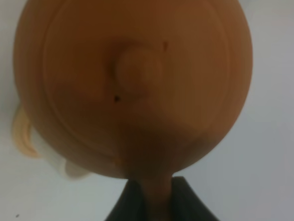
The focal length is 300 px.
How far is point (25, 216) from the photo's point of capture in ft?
0.84

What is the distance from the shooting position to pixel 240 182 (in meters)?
0.43

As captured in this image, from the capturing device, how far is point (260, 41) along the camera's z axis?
38.2 centimetres

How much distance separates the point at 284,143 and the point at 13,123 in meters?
0.35

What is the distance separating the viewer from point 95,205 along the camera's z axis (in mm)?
365

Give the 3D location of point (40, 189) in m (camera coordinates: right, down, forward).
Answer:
(-0.090, 0.067, 0.254)

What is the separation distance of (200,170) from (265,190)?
0.10m

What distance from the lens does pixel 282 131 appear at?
407mm

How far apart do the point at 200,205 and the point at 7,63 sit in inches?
5.18

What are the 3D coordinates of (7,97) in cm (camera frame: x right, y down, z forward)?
(-8.3, -0.8, 17.8)

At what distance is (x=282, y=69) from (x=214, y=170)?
15.9cm

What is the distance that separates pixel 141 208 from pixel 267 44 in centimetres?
34.1

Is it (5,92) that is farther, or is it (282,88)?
(282,88)

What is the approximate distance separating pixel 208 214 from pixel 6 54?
135 millimetres

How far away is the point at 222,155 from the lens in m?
0.42

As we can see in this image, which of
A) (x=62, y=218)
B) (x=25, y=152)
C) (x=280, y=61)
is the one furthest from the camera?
(x=280, y=61)

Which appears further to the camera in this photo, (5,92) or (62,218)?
(62,218)

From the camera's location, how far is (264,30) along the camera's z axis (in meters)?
0.38

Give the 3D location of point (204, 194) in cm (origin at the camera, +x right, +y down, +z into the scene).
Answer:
(8.3, 12.0, 43.5)

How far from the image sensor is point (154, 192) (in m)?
0.10

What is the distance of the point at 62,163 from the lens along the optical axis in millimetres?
196

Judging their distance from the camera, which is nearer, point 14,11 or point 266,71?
point 14,11

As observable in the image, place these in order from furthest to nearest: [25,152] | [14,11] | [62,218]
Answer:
[62,218] → [25,152] → [14,11]
